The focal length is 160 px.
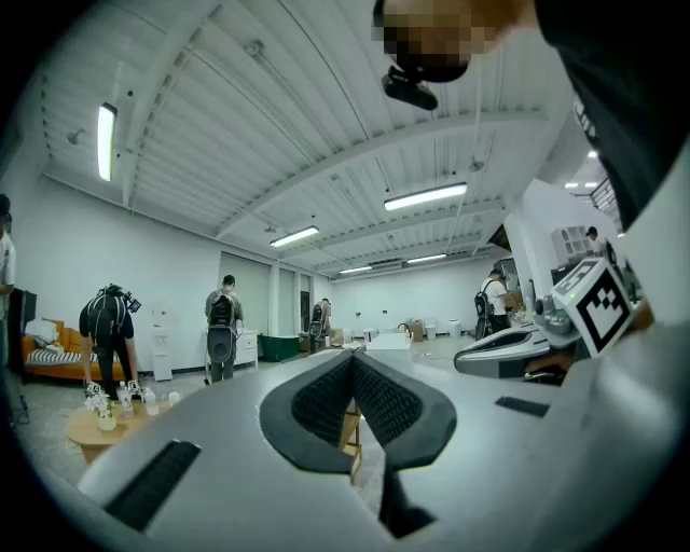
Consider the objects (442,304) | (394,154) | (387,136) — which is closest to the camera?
(387,136)

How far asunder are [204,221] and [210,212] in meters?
0.388

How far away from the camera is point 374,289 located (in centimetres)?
559.6

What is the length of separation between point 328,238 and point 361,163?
2.141m

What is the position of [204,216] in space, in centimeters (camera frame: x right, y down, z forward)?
(-266.6, -105.7, 232.4)

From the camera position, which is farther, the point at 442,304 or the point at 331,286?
the point at 331,286

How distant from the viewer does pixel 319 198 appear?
2384mm

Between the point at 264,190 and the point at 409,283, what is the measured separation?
4758 mm

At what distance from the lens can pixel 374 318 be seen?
545.3cm

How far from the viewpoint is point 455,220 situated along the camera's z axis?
279.4cm

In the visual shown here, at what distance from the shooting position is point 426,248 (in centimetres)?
428.7

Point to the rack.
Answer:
[352, 430]

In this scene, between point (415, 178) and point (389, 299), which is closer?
point (415, 178)

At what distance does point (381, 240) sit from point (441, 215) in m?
1.615

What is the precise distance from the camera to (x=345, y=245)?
13.726 feet

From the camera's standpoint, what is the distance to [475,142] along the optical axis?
1289 millimetres

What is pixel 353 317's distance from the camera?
5.701m

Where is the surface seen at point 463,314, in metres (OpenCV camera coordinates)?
(3.648, 1.313, 4.535)
